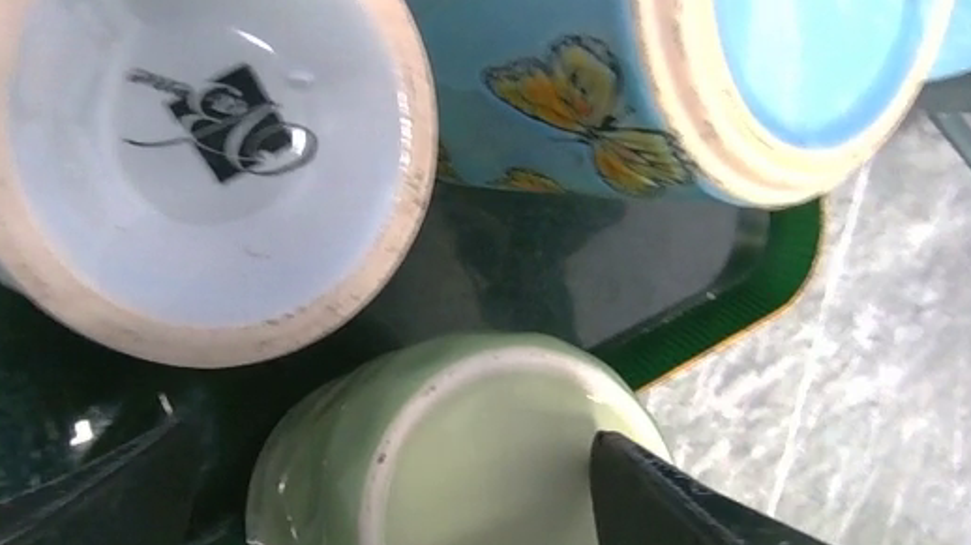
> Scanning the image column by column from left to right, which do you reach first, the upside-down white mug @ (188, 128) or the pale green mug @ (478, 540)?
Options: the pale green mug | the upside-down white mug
the upside-down white mug
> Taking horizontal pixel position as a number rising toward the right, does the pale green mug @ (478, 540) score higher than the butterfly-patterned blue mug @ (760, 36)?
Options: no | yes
no
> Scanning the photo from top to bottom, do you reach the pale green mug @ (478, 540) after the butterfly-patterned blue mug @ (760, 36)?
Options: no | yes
yes
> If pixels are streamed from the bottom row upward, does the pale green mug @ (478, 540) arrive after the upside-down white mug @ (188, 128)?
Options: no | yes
no
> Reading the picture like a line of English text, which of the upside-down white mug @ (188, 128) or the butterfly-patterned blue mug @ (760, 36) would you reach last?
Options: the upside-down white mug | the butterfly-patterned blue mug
the butterfly-patterned blue mug
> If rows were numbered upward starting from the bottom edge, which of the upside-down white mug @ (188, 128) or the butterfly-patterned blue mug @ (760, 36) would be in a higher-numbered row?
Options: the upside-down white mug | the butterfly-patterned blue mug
the butterfly-patterned blue mug
